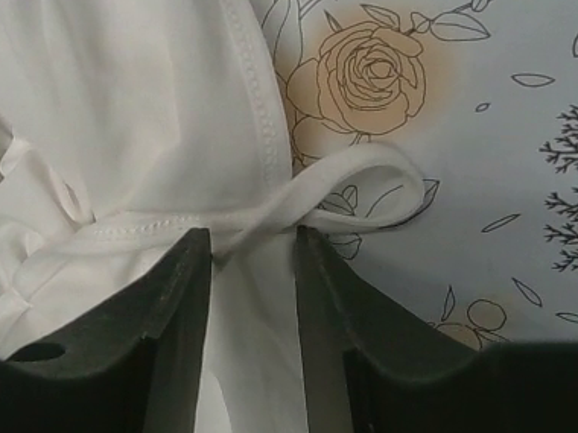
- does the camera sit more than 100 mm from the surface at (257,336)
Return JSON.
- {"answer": true}
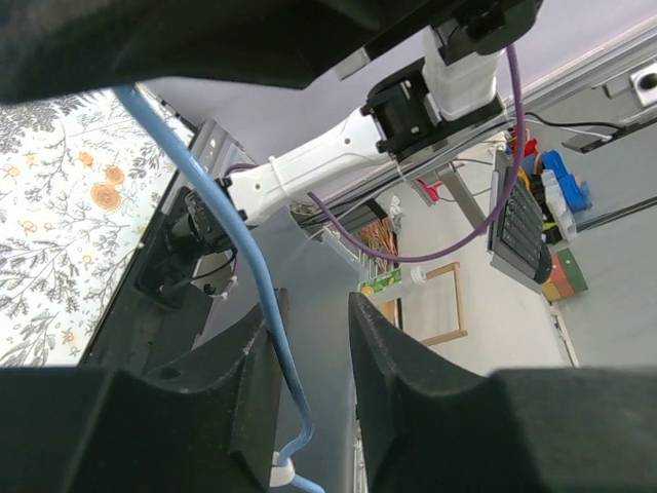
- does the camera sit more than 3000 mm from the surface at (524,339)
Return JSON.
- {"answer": false}
